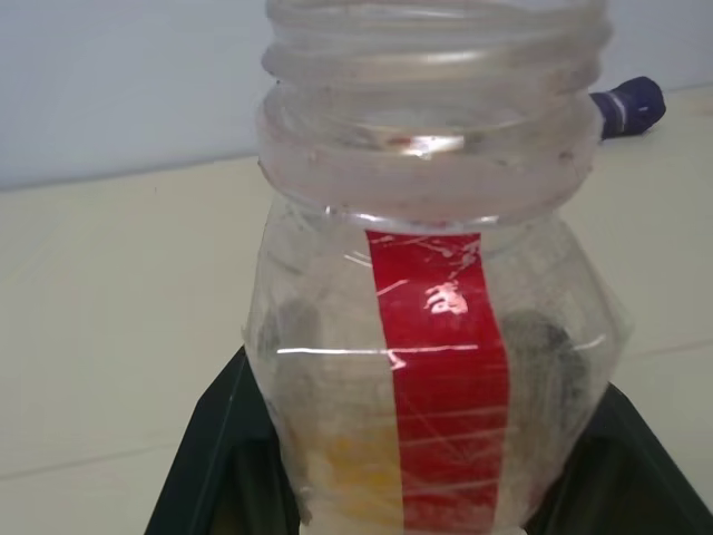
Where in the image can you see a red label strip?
(439,378)

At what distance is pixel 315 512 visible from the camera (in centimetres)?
6.7

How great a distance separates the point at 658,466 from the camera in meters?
0.06

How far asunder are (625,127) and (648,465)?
48.3 centimetres

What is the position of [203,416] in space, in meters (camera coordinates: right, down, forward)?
(-0.023, 0.022, 0.066)

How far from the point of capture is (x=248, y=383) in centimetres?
7.0

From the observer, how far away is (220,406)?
6.7cm

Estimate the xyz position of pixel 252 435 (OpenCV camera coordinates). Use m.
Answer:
(-0.015, 0.023, 0.061)

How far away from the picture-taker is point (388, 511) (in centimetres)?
6.4

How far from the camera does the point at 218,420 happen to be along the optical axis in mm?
64

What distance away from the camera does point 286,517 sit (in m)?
0.07

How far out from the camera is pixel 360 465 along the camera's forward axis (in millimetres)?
62
